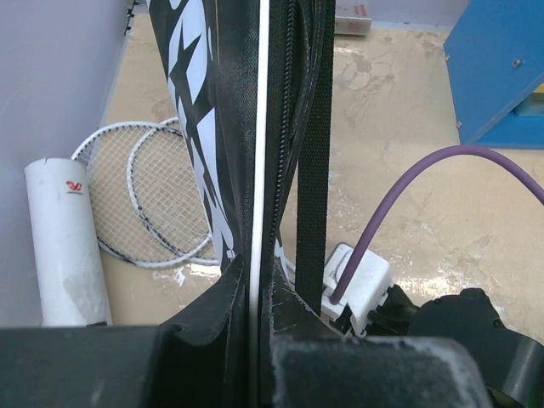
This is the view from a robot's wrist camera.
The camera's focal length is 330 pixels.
Judge whether the spot at column 75, row 229 lies more than 20 cm away from the camera. (yes/no)
=> Yes.
What's the distance from my viewpoint to the spot at column 116, row 272?
=> The z-distance from the camera to the spot at column 116, row 272 is 43.6 cm.
Determine the distance from the spot at column 66, row 199 to the spot at column 75, row 229.
=> The vector from the spot at column 66, row 199 to the spot at column 75, row 229 has a length of 3.9 cm.
What's the distance to the spot at column 66, row 199 from the camera position?
=> The spot at column 66, row 199 sits 40.4 cm from the camera.
In this picture, how far from the camera is the spot at column 142, row 229?
=> The depth of the spot at column 142, row 229 is 45.5 cm.
What depth would a depth sensor at the camera report for the spot at column 458, row 95?
=> From where the picture was taken, the spot at column 458, row 95 is about 51.3 cm away.
